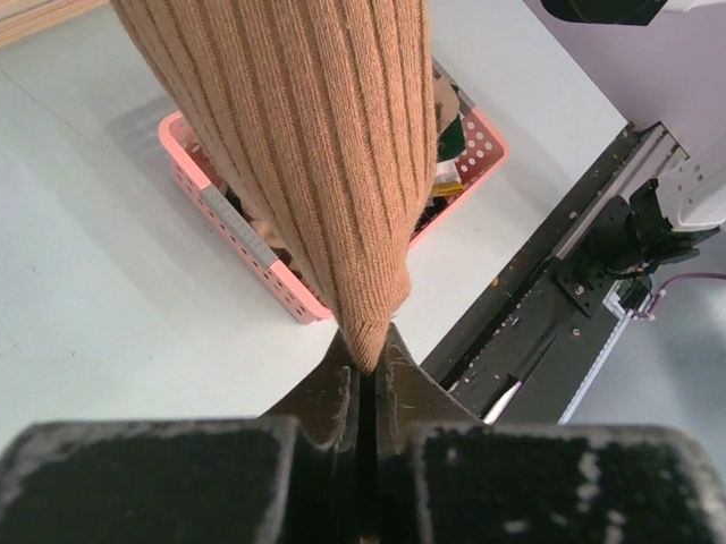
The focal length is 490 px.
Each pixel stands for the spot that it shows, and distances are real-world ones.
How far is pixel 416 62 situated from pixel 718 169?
1.484 feet

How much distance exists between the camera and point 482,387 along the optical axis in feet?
1.68

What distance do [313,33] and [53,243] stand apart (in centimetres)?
40.8

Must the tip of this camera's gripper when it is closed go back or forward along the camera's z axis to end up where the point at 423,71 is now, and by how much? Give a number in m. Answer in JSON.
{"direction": "back", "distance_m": 0.049}

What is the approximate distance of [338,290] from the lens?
104 millimetres

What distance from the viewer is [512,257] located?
587 mm

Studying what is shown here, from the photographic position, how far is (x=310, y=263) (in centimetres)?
10.4

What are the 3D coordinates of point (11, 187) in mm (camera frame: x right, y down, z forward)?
(-292, -70, 410)

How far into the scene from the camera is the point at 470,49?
0.67 m

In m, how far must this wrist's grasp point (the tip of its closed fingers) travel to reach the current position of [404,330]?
0.36

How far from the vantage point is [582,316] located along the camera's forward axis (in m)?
0.59

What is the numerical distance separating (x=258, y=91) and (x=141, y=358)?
37.1 centimetres

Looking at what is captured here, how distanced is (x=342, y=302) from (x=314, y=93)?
42 mm

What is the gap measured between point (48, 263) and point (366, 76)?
0.41 metres

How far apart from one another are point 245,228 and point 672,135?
2.459 feet

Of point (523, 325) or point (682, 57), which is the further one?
point (682, 57)

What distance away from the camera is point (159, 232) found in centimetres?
44.2

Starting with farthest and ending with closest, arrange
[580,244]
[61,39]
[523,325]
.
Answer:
1. [580,244]
2. [523,325]
3. [61,39]

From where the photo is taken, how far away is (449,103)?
46.4 cm

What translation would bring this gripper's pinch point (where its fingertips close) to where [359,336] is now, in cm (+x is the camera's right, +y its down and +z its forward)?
(-0.3, -0.4, -4.2)

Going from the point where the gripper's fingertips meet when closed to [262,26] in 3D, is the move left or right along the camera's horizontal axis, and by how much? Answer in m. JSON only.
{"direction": "left", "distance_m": 0.019}

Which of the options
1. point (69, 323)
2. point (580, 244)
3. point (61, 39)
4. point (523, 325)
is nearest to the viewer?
point (69, 323)

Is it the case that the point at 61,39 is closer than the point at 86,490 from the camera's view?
No

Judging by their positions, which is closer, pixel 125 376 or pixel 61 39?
pixel 125 376

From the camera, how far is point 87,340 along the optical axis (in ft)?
1.29

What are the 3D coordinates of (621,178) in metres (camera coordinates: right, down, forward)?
(0.381, -0.138, 0.706)

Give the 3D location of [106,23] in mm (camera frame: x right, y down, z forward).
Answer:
(-254, -246, 486)
